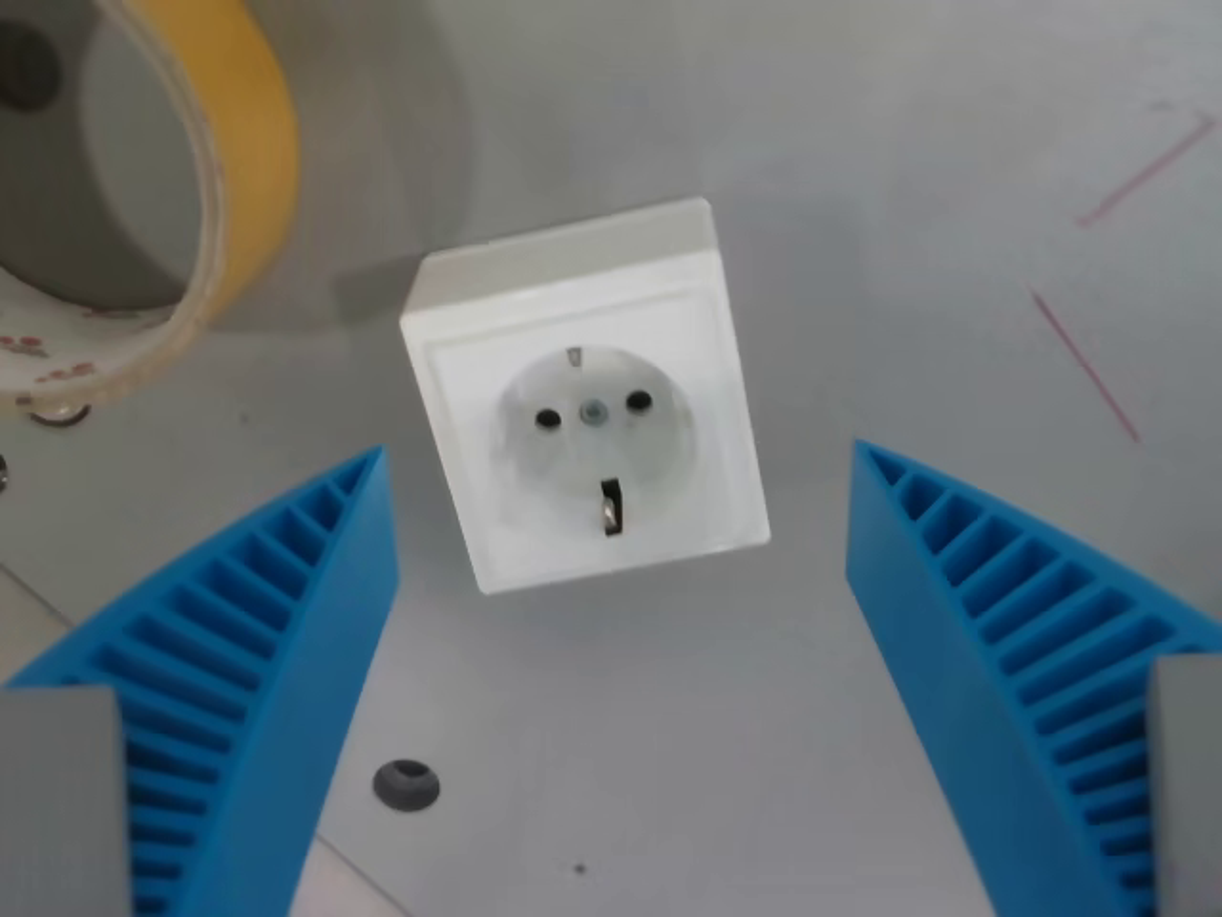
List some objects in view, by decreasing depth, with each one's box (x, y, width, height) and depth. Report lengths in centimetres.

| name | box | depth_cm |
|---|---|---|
| white power socket | [401, 201, 368, 391] | 23.3 |
| yellow tape roll | [0, 0, 300, 411] | 20.8 |

